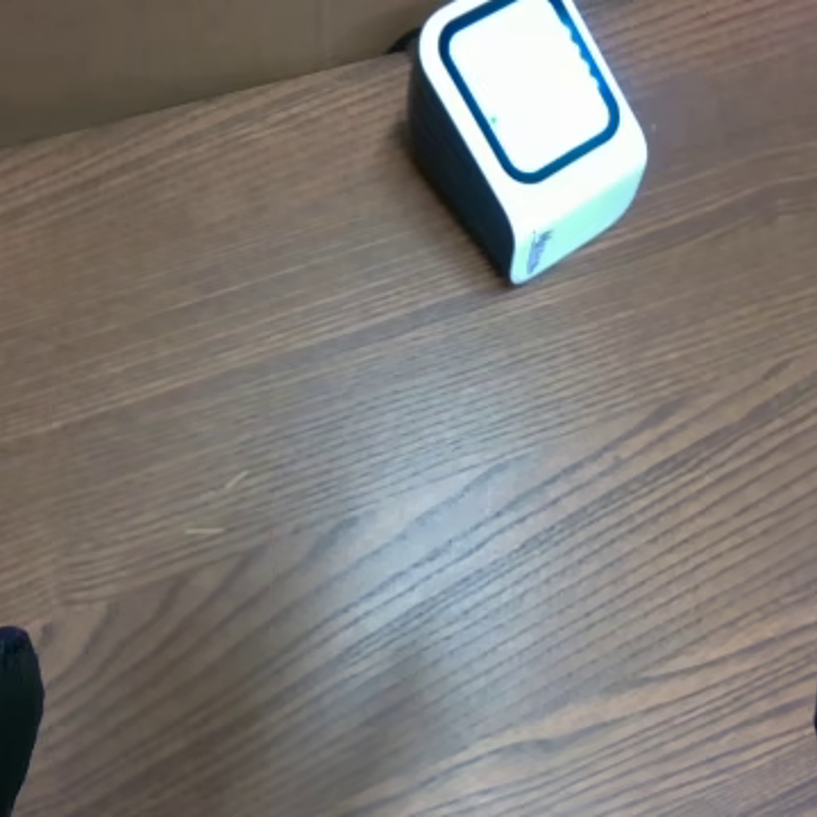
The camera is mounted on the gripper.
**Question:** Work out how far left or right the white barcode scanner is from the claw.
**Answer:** Looks like 5.3 centimetres right.

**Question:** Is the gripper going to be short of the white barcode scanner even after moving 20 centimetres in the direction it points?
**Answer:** yes

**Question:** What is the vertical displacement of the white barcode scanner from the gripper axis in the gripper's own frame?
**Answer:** A correction of 3.1 centimetres up.

